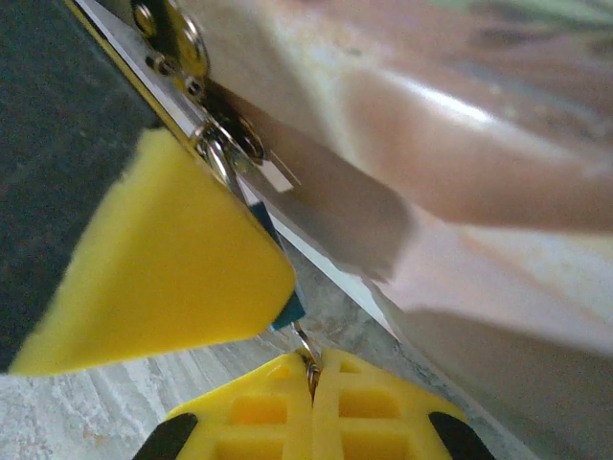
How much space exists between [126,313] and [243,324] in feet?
0.07

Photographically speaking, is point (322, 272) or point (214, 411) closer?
point (214, 411)

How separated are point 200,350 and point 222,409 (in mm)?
85

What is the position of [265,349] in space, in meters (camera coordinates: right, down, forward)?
(-0.016, 0.044, 0.138)

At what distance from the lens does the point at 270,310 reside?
2.73 inches

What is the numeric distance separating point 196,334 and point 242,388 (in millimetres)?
20

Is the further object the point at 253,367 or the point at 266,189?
the point at 253,367

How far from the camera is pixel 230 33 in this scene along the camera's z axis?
0.05 metres

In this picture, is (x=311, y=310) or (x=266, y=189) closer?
(x=266, y=189)

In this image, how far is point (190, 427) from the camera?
60 mm

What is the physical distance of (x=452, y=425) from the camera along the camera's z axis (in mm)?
60

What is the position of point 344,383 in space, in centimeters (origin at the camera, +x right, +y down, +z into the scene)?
(0.7, 3.0, 7.4)

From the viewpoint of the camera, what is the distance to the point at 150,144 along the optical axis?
0.05m

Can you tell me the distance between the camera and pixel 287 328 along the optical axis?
0.14 metres

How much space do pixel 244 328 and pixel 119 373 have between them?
0.12 metres

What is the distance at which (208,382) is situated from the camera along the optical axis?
13.9cm

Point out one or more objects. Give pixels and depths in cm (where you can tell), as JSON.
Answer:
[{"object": "metal latch", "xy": [239, 139], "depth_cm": 7.4}, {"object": "key", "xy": [306, 347]}, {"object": "padlock", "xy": [287, 309], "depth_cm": 7.3}]

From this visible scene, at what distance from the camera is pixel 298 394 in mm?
70
